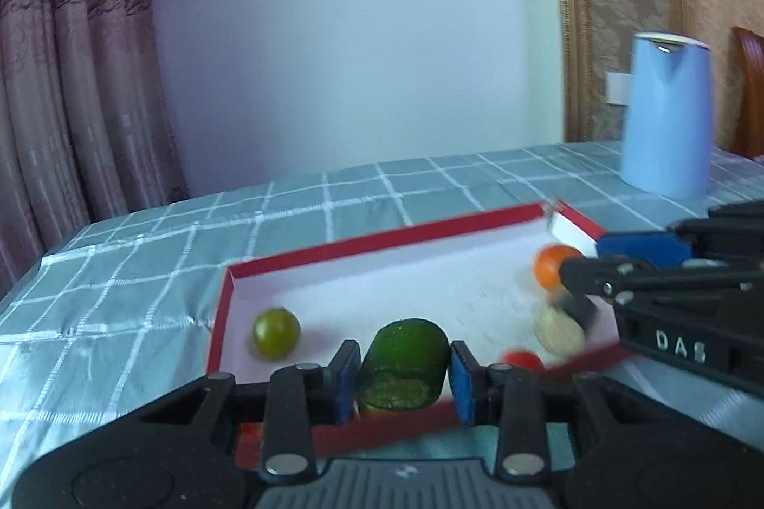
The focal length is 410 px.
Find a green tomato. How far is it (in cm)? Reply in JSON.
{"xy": [277, 327], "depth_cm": 25.6}
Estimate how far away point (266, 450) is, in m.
0.064
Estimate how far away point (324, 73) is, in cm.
106.8
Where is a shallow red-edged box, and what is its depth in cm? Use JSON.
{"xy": [460, 273], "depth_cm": 34.6}
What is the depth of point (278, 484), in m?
0.056
